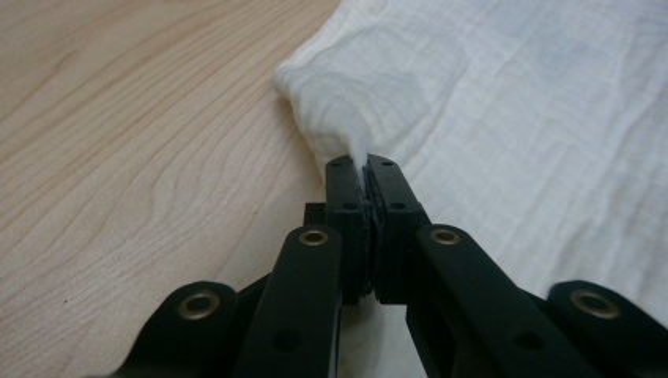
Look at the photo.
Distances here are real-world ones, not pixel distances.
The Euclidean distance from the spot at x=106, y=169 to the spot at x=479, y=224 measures 14cm.
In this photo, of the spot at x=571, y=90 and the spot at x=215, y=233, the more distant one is the spot at x=571, y=90.
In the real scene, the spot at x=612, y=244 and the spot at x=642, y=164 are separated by 5cm, point to point.
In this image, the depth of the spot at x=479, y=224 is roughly 13cm.
